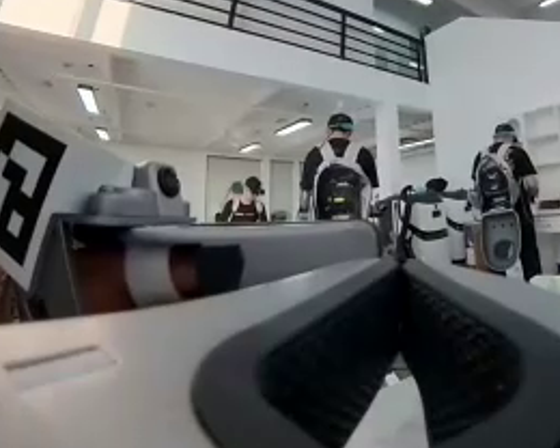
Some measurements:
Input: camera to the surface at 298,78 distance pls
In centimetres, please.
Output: Roughly 346.3 centimetres.
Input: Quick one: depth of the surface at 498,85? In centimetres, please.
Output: 298.9 centimetres, roughly.
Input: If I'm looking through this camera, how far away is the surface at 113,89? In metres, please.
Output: About 4.537 metres from the camera.
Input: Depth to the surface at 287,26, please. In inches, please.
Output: Depth: 138.1 inches.
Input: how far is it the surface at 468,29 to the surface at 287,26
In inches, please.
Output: That's roughly 96.9 inches.
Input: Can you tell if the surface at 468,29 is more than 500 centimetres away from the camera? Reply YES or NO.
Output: NO
